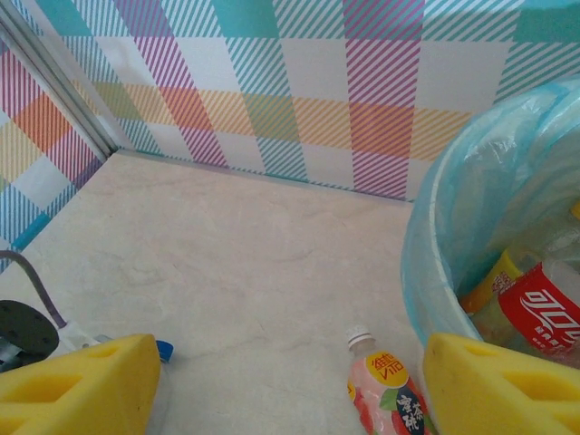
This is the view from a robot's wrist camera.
Q: Is the red-label bottle at (544, 307) positioned to the right of the end effector?
A: yes
Q: camera fixed. does the orange bottle at (494, 279) move left or right to get centred horizontally?
A: left
